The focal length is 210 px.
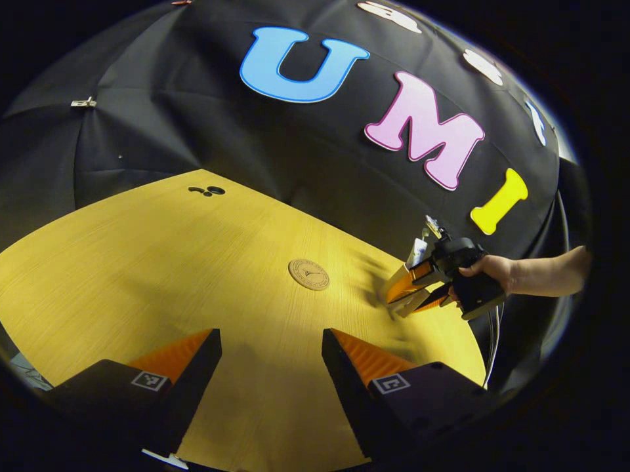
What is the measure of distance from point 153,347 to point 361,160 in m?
0.640

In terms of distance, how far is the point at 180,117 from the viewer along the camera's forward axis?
45.5 centimetres

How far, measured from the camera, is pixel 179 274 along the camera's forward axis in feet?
0.778

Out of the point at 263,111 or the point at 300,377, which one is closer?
the point at 300,377

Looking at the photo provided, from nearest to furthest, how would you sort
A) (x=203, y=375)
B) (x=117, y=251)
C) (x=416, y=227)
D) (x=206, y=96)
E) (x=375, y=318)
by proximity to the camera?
1. (x=203, y=375)
2. (x=117, y=251)
3. (x=375, y=318)
4. (x=206, y=96)
5. (x=416, y=227)

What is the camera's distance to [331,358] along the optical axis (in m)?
0.121

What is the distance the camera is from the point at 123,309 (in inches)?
5.61

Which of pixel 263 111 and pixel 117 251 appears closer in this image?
pixel 117 251

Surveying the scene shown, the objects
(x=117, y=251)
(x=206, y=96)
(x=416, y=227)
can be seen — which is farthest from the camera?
(x=416, y=227)

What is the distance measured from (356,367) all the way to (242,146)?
25.48 inches

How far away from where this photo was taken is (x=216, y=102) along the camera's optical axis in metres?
0.449

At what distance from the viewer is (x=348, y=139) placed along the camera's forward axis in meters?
0.525

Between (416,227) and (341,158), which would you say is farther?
(416,227)

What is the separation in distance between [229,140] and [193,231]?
0.386m

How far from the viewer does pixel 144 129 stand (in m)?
0.410

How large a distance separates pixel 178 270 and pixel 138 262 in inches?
2.39

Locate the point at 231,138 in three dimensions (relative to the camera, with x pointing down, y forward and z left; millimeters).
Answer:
(-339, 535, 237)

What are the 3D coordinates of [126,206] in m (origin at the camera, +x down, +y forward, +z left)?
(-0.068, 0.275, 0.350)

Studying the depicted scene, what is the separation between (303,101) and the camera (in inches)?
17.85

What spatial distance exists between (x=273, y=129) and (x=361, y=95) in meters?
0.273

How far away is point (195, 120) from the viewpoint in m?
0.480

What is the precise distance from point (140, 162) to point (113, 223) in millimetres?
402

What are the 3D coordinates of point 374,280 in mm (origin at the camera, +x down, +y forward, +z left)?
(127, 511, -154)
